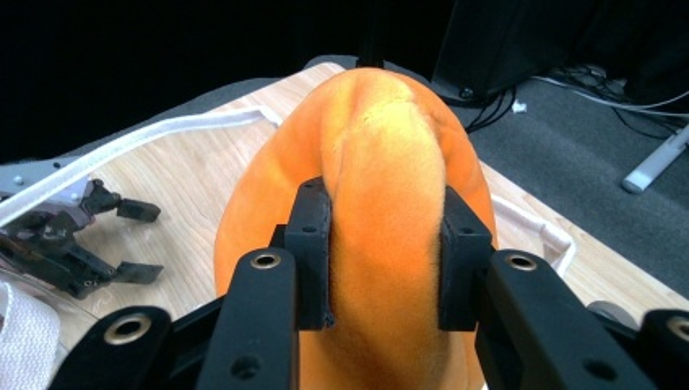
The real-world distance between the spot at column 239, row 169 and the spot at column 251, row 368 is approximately 44 centimetres.
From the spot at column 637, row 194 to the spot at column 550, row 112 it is 47 centimetres.
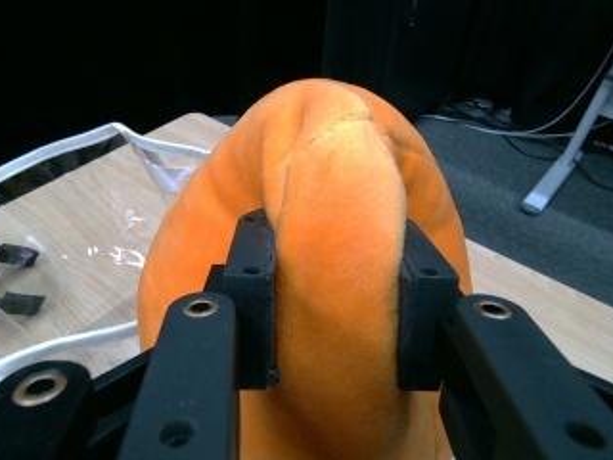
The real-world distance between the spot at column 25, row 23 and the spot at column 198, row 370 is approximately 135 centimetres.
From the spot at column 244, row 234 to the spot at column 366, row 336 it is 3 centimetres.
